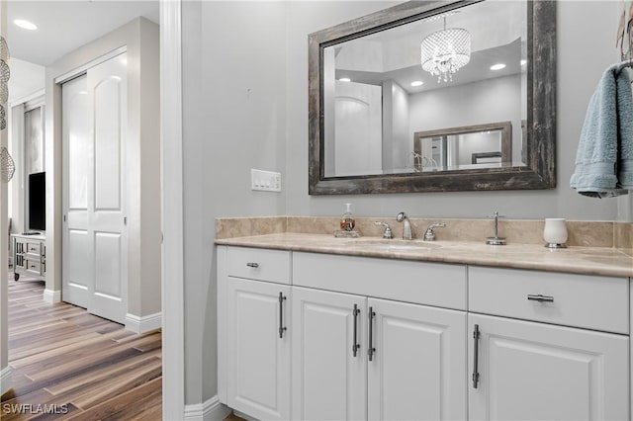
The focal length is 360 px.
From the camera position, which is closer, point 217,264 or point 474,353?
point 474,353

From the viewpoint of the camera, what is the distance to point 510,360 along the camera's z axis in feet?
3.32

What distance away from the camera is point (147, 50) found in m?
2.84

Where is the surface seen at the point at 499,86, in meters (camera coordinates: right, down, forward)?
(0.80, -0.54, 1.55)

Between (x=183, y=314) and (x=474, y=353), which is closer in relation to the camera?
(x=474, y=353)

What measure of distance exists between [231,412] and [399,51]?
1.95 m

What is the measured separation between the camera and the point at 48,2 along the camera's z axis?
2623 mm

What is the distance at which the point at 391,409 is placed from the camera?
1.21 metres

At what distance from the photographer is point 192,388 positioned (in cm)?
157

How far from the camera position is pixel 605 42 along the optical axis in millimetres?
1369

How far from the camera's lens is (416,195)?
5.81ft

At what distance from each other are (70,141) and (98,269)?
4.33 feet

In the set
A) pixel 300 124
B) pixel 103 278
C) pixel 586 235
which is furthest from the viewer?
pixel 103 278

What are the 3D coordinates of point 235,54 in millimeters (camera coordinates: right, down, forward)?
(-408, -788, 1805)

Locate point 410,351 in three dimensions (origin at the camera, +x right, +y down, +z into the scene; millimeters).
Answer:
(308, 460, 1165)

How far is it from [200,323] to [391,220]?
1.03 metres

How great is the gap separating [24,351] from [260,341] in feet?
6.71

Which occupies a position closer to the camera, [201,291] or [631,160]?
[631,160]

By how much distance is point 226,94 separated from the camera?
5.70 ft

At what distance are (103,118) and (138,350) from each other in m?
2.00

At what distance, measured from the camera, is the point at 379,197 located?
188 cm

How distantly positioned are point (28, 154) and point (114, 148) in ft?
11.1

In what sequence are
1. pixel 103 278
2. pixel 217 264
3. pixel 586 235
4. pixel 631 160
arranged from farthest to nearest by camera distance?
pixel 103 278 > pixel 217 264 > pixel 586 235 > pixel 631 160
